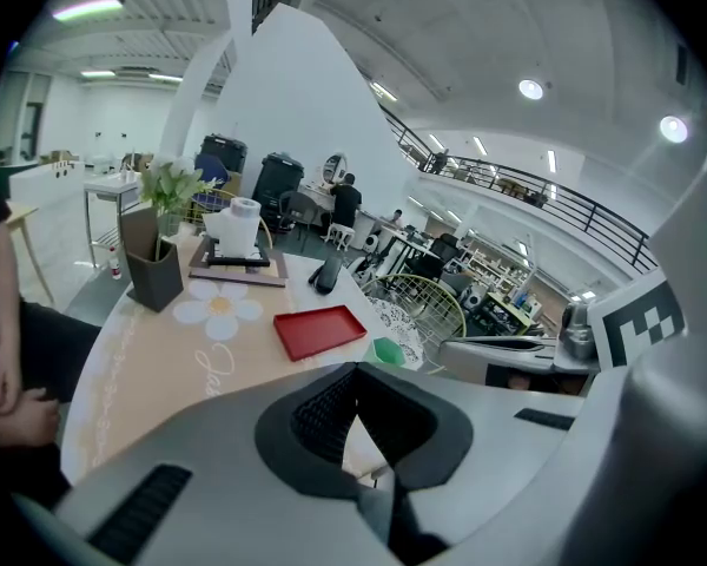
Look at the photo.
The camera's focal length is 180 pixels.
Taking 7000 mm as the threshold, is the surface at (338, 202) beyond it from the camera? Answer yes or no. no
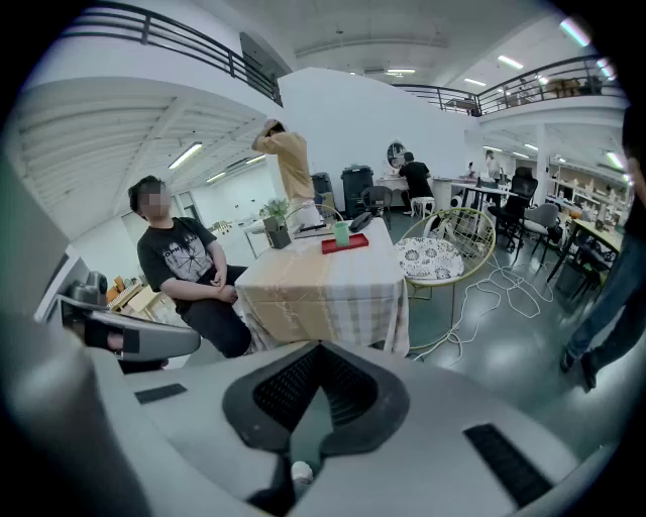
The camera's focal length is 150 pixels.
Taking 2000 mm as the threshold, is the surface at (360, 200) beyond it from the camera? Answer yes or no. yes
